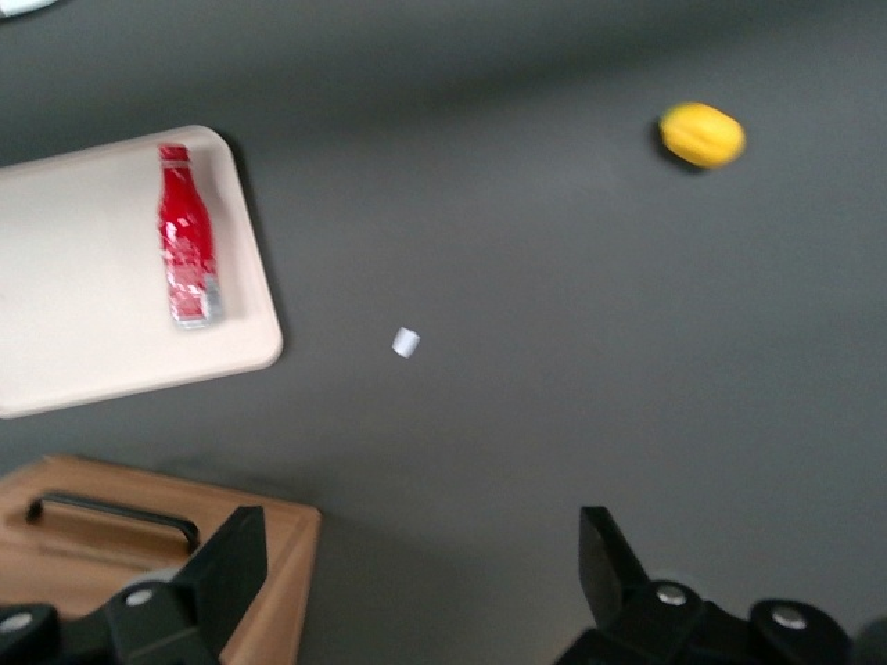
Prompt: In a right-to-left scan of the image, is the tray at (90, 333) met after or before the midpoint?
Response: after

Prompt: If the bottle at (186, 227) were nudged away from the picture's centre line, which way would it travel, right or left?
Response: left

